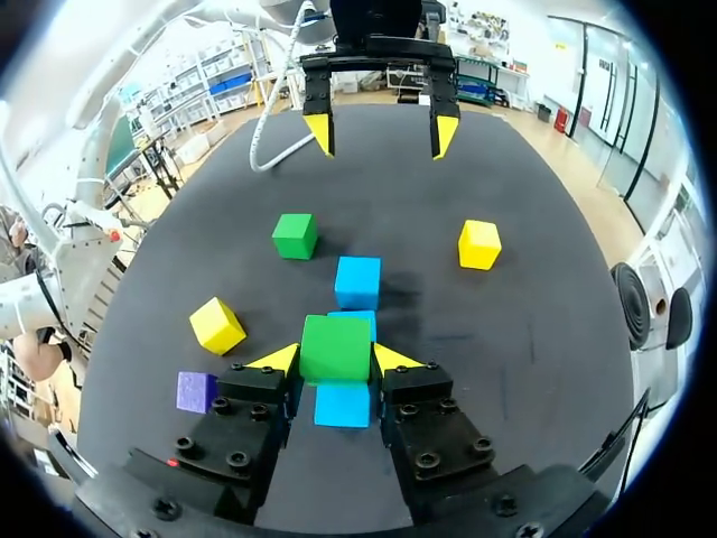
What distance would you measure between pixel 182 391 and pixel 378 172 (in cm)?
31.0

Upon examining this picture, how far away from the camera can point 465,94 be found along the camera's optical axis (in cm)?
263.5

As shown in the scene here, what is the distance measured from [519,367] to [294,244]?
0.213 m

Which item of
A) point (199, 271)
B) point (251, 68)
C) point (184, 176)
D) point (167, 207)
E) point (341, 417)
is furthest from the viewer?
point (251, 68)

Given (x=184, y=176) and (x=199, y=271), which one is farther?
(x=184, y=176)

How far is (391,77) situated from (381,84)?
398mm

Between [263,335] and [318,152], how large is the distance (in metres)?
0.279

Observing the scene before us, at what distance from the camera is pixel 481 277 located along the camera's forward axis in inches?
7.18

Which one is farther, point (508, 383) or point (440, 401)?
point (508, 383)

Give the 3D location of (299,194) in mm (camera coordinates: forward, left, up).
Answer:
(277, 53, 80)

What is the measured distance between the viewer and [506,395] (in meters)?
0.120

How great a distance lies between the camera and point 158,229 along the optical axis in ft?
0.942

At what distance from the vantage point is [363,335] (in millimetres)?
95

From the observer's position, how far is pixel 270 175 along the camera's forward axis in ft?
1.035

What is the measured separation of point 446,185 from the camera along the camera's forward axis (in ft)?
0.853

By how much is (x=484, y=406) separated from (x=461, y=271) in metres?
0.115

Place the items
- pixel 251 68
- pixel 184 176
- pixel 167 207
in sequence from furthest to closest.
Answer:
pixel 251 68, pixel 184 176, pixel 167 207

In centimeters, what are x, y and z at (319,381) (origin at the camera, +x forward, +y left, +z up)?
(8.7, 0.9, -4.9)

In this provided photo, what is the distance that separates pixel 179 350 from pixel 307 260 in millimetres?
151

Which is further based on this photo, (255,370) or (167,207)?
(167,207)

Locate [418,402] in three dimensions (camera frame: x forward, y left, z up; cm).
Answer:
(6.4, -2.4, -4.6)

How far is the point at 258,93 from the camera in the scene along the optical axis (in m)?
3.140

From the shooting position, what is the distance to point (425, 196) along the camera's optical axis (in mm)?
251
